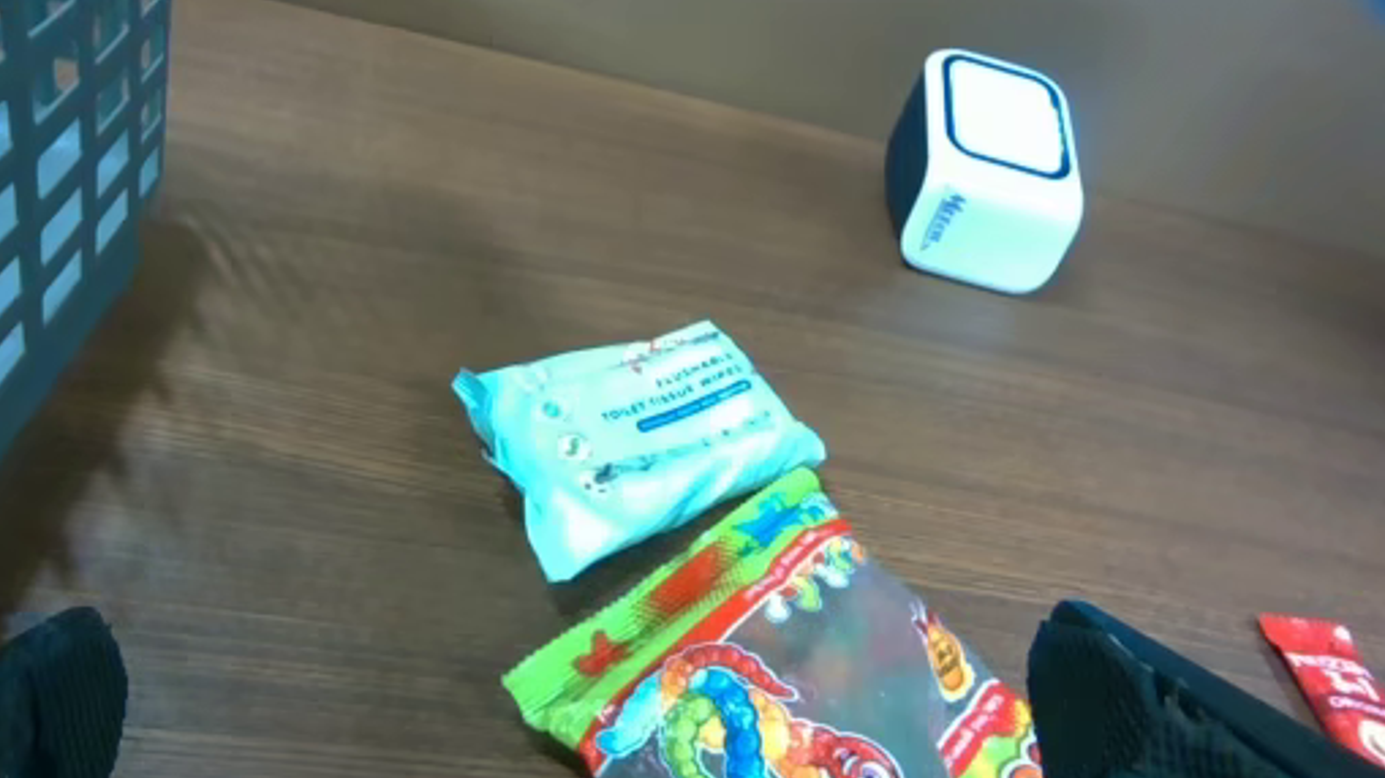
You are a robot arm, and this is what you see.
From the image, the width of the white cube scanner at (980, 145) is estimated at 116 mm.
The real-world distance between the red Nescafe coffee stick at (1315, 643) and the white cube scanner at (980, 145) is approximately 268 mm.
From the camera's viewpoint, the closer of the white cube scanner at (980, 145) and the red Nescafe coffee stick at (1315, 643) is the red Nescafe coffee stick.
